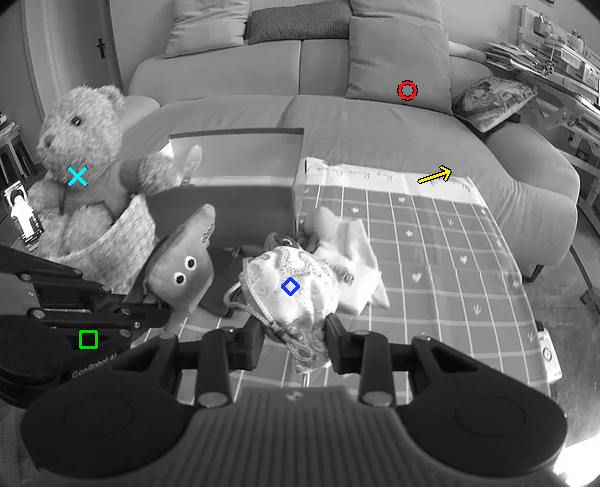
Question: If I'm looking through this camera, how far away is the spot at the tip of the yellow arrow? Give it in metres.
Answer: 0.609 metres

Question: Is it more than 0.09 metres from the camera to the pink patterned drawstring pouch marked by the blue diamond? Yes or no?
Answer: Yes

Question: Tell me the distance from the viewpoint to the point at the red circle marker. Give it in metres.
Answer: 0.886 metres

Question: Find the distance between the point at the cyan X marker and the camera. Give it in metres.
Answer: 0.222 metres

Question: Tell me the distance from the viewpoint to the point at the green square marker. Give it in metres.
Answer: 0.092 metres

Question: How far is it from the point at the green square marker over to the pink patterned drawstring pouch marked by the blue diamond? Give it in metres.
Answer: 0.103 metres

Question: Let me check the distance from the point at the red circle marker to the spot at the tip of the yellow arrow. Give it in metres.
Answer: 0.506 metres

